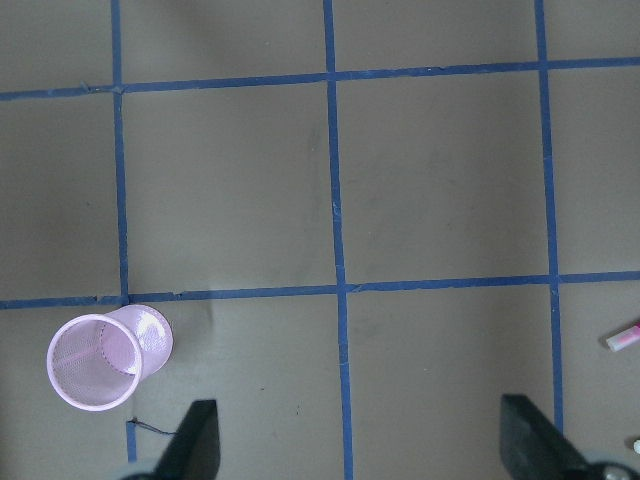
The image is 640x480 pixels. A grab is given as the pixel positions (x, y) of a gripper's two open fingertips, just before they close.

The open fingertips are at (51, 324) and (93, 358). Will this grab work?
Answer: Yes

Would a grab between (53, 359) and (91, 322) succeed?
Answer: No

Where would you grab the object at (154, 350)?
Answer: [[113, 293], [114, 334]]

